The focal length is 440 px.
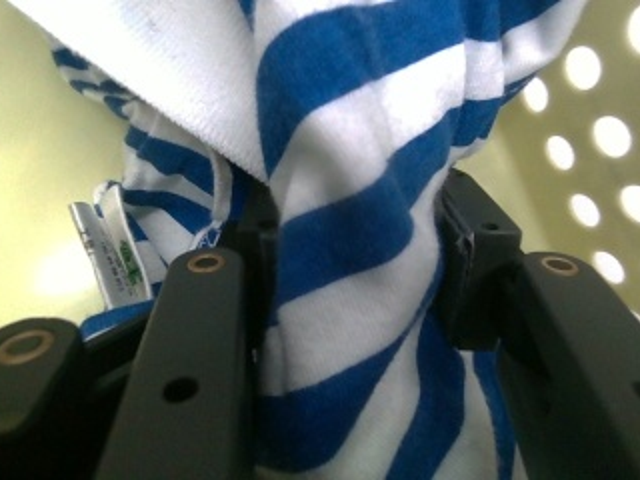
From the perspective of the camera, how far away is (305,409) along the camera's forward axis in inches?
2.67

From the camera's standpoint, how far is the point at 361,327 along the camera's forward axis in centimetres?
6.9

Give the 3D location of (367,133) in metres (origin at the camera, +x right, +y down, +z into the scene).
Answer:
(0.007, -0.016, 0.064)

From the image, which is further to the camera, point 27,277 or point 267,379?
point 27,277

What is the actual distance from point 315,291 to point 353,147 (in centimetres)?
2.3

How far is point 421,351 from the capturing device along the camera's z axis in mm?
84

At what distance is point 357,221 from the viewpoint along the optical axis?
66mm

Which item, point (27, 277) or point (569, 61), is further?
point (569, 61)

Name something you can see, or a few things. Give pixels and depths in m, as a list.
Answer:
- small white label [111,257]: 0.107 m
- cloth [357,249]: 0.068 m

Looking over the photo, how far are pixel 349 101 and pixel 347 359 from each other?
0.129 feet

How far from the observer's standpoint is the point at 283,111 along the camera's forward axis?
2.60 inches

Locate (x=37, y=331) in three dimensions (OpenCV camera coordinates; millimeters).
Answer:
(-40, 13, 62)

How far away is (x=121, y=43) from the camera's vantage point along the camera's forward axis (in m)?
0.081

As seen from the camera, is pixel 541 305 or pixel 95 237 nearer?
pixel 541 305

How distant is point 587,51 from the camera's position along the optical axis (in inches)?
5.76

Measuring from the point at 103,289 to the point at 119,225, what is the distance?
0.016 meters

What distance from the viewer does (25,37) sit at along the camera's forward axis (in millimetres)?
113

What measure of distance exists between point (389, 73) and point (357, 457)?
0.202 ft
